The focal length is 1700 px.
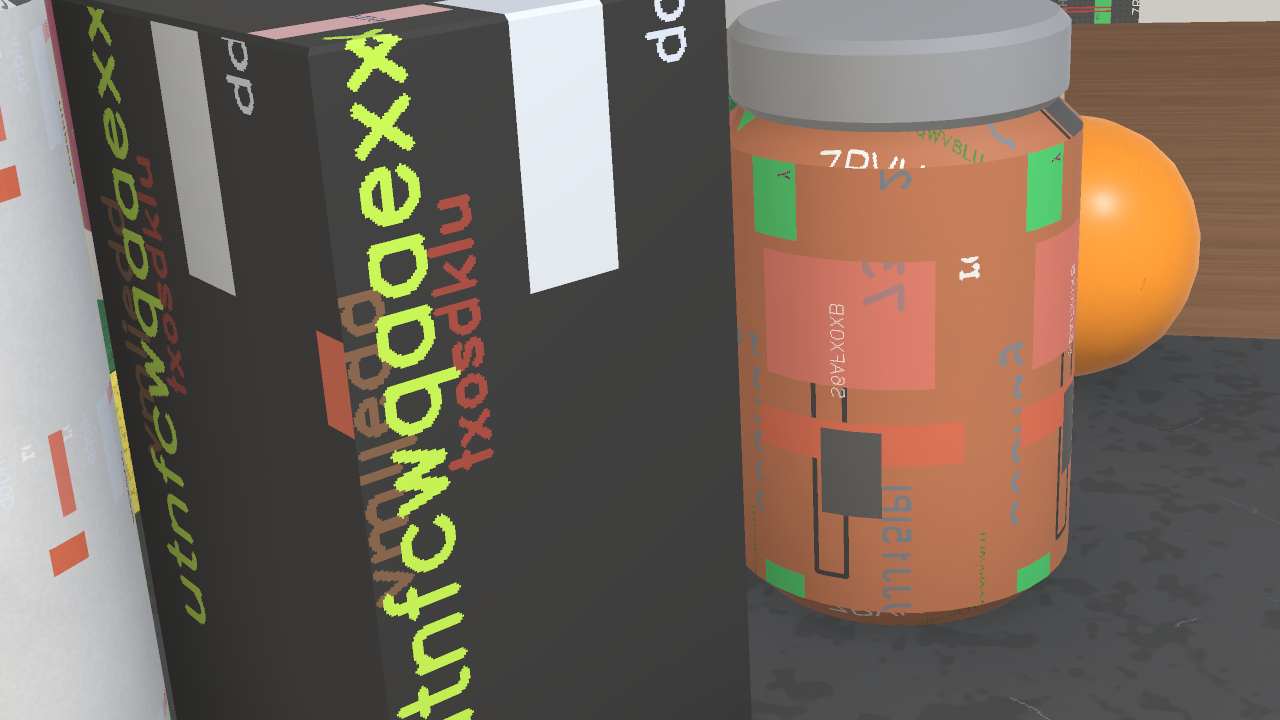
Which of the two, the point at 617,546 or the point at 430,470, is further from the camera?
the point at 617,546

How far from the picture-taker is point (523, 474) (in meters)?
0.226

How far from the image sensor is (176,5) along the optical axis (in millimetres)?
231

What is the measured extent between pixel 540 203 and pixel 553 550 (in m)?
0.049

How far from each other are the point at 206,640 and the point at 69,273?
65 millimetres

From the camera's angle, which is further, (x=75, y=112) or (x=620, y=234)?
(x=75, y=112)

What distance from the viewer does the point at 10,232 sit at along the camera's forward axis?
230 millimetres

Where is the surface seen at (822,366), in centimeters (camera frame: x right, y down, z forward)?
(3.2, 0.1, 29.3)

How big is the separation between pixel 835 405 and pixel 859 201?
37 mm

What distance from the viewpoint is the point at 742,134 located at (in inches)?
11.67

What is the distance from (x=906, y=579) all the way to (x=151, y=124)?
0.152 metres

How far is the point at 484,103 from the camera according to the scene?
0.208 meters

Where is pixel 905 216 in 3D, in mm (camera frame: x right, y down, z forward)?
(44, -24, 279)

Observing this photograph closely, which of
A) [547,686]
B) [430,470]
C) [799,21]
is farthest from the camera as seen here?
[799,21]

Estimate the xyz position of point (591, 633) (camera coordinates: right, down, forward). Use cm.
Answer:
(-0.7, 3.9, 24.1)

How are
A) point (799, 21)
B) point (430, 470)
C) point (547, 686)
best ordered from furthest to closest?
point (799, 21)
point (547, 686)
point (430, 470)

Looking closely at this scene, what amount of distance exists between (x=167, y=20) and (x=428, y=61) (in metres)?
0.042

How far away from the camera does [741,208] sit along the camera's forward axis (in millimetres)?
298

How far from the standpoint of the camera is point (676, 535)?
0.811 feet

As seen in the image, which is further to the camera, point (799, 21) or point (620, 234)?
point (799, 21)

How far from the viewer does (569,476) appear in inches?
9.12

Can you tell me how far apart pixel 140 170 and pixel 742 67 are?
0.345 ft

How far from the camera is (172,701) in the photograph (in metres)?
0.302
